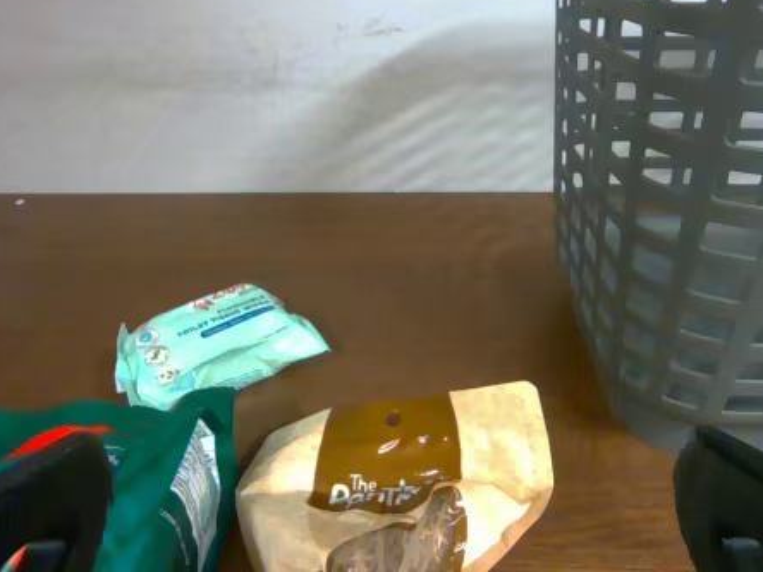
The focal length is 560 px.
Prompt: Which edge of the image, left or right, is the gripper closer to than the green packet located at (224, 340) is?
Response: right

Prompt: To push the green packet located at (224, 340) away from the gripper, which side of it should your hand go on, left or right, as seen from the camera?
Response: right

